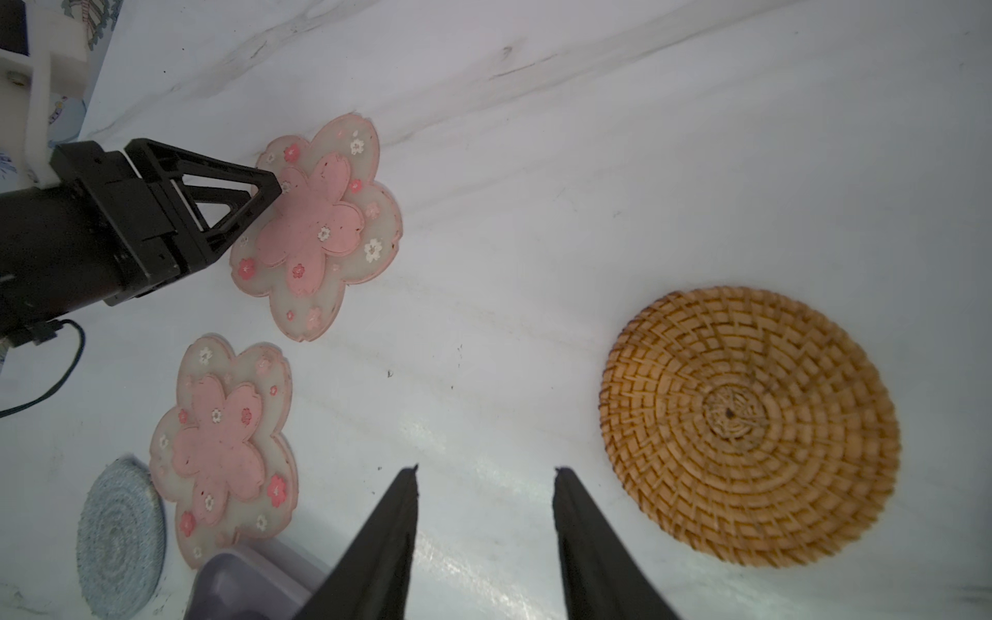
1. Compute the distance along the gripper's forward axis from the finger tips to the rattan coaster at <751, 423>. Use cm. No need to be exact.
~5 centimeters
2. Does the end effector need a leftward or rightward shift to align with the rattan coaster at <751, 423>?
right
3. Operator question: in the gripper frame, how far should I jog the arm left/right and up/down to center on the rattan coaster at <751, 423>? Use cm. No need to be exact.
11 centimeters right; 2 centimeters down
